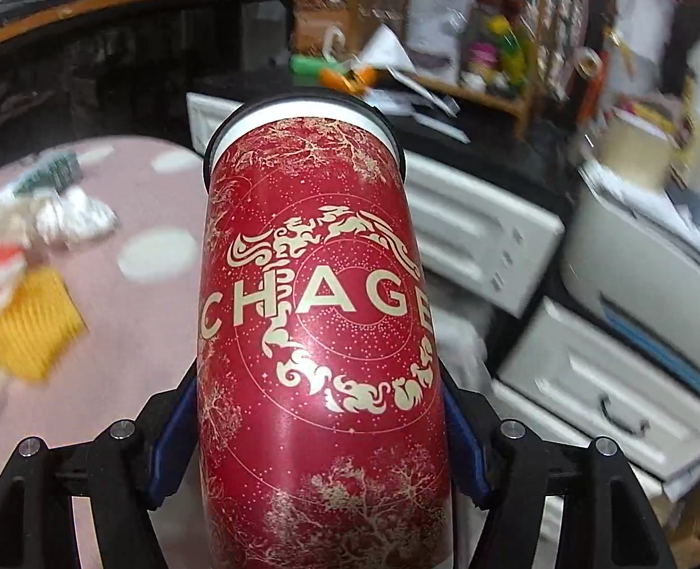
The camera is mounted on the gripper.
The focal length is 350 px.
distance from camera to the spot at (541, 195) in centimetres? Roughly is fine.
34

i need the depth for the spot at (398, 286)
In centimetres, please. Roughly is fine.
10

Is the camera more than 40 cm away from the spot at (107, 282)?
Nope.

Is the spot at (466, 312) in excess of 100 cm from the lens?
Nope.

